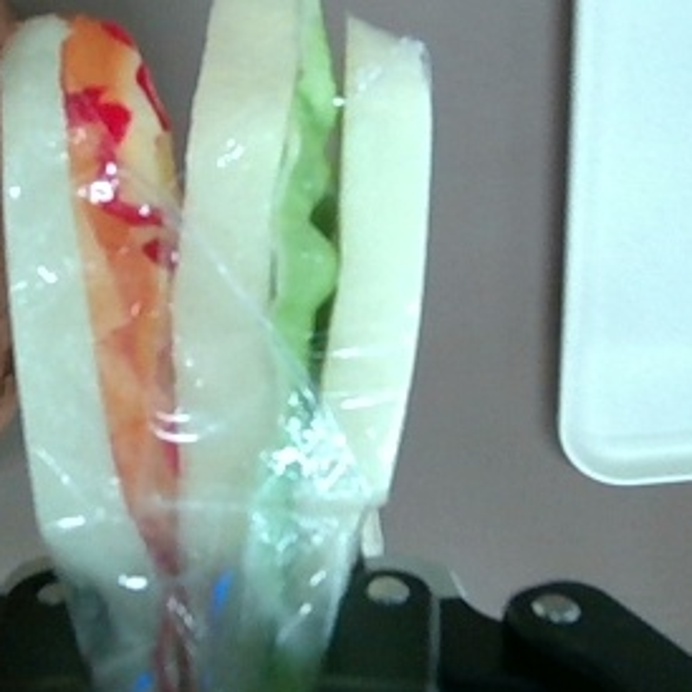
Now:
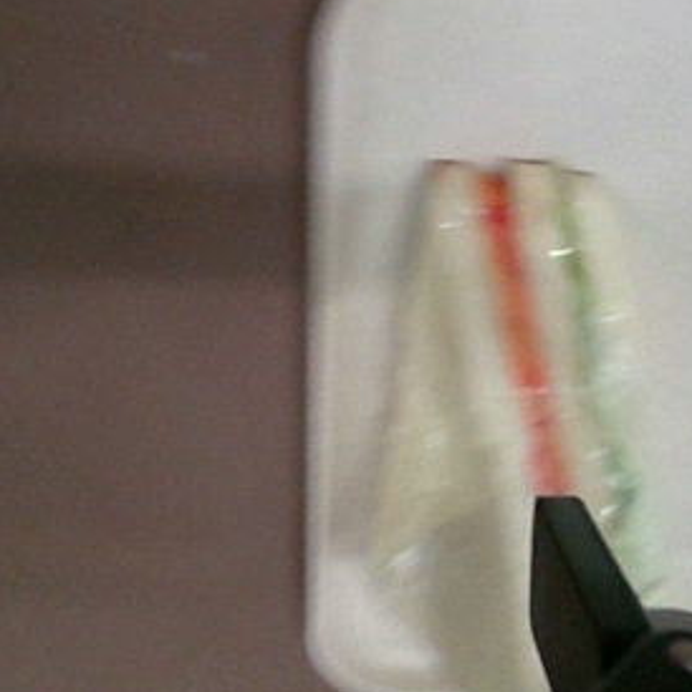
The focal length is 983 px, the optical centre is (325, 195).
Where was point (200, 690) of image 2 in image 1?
[462, 492]
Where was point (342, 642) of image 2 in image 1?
[576, 433]
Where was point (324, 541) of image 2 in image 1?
[566, 348]
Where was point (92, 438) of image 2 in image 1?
hidden
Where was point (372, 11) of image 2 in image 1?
out of view
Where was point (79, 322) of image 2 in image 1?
hidden
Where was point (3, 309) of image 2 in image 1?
hidden
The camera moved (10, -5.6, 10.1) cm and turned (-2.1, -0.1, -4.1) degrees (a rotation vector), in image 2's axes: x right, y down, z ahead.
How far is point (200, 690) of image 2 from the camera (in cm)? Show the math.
In image 1: (462, 492)
Lens distortion: small
Corrected for the turn = (462, 492) rotated by (2.1, 0.1, 4.1) degrees = (442, 462)
Shift in x = 442 - 200 = 242 px
Pixels from centre = 442 - 325 = 117 px
Depth = (focal length · move right - pixels from centre · move ahead) / shift = (983 · 10 - 117 · 10.1) / 242 = (9830 - 1181.7) / 242 = 8648.3 / 242 = 35.7 cm
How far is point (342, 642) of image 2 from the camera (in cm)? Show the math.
In image 1: (576, 433)
Lens distortion: small
Corrected for the turn = (576, 433) rotated by (2.1, 0.1, 4.1) degrees = (559, 412)
Shift in y = 412 - 642 = -230 px
Pixels from centre = 412 - 195 = 217 px
Depth = (focal length · move down - pixels from centre · move ahead) / shift = (983 · (-5.6) - 217 · 10.1) / (-230) = (-5504.8 - 2191.7) / (-230) = -7696.5 / (-230) = 33.5 cm
